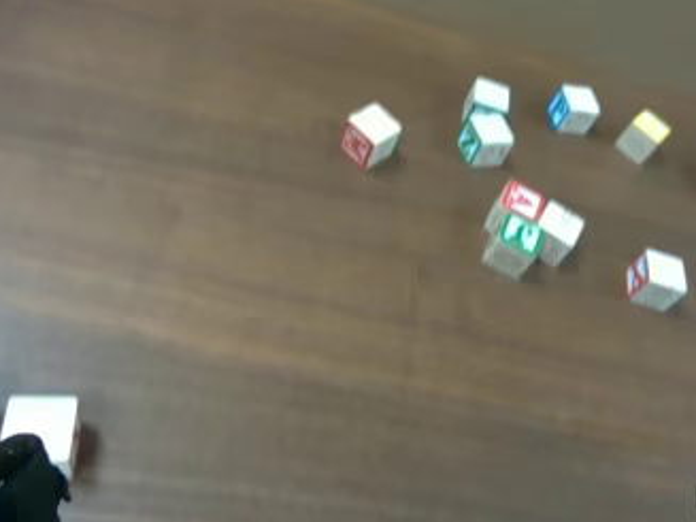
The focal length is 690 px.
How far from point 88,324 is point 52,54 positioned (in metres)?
0.222

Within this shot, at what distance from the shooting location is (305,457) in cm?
38.5

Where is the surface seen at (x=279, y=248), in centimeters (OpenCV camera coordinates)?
(-4.4, -0.9, 45.5)

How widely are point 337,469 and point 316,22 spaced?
1.261 feet

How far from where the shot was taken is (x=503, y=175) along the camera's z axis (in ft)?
1.789

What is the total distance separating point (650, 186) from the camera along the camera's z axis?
0.583 meters

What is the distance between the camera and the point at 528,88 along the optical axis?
618 millimetres

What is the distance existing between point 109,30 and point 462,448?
0.397 meters

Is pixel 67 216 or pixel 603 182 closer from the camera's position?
pixel 67 216

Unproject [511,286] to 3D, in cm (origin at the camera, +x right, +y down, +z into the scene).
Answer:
(11.6, 1.8, 48.5)

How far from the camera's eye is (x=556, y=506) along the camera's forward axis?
0.402 metres

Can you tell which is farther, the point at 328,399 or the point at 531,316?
the point at 531,316

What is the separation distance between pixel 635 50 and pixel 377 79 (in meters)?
0.264

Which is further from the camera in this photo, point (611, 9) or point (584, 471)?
point (611, 9)

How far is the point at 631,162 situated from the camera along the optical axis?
23.41 inches

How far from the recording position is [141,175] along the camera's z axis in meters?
0.461

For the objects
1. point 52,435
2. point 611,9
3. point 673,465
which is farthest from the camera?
point 611,9

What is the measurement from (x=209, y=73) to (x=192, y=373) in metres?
0.246

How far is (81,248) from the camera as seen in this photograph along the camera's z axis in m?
0.422

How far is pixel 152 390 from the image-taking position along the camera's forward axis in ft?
1.262

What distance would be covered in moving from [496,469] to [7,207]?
1.083 feet

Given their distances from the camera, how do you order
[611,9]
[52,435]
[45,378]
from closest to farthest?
[52,435], [45,378], [611,9]

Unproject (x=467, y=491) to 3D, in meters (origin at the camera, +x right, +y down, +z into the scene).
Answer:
(0.068, 0.130, 0.395)
